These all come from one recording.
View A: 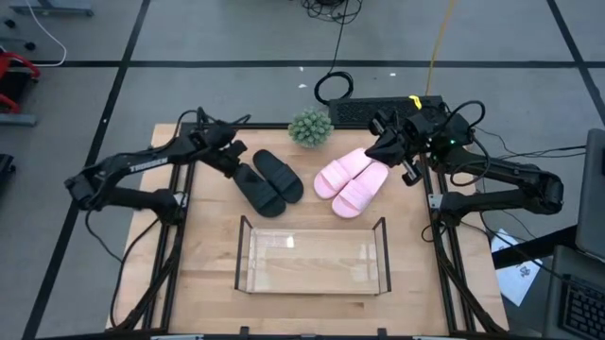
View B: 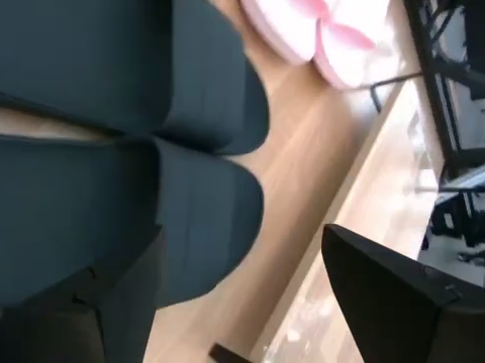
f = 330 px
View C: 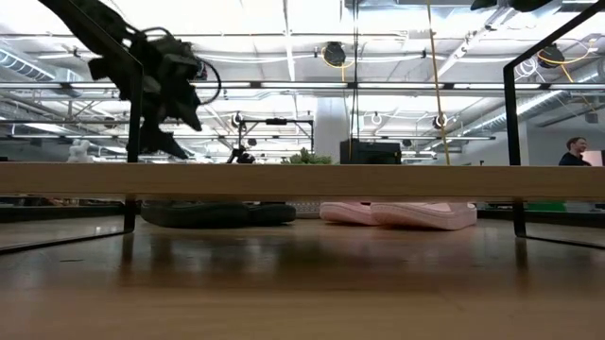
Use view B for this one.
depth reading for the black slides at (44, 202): 16.3 centimetres.
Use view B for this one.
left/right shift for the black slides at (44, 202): 9.7 centimetres to the left.
